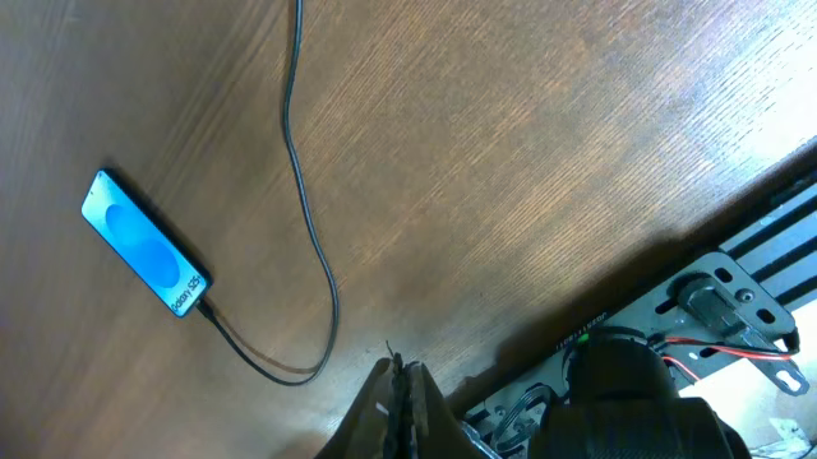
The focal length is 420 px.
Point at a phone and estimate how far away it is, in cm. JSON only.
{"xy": [174, 276], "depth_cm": 42.1}
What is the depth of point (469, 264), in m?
0.324
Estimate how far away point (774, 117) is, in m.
0.237
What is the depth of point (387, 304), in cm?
36.0
